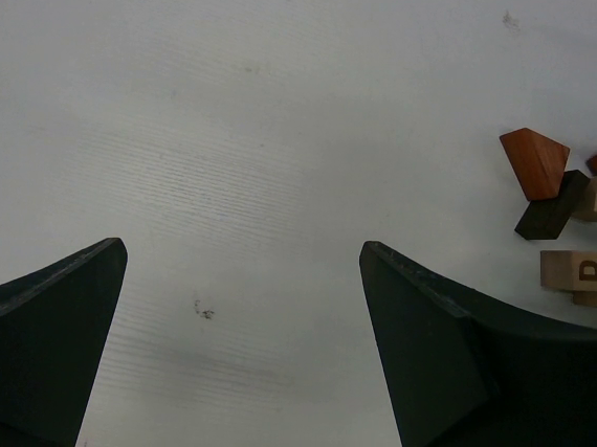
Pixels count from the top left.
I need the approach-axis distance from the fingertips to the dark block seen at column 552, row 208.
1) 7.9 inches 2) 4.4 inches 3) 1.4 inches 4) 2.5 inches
2)
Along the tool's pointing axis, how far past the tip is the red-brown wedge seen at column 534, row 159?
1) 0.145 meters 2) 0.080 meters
1)
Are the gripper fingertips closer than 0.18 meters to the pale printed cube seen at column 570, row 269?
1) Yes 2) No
2)
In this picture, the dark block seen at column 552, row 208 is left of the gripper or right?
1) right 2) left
1)
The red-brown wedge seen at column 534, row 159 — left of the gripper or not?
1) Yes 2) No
2)
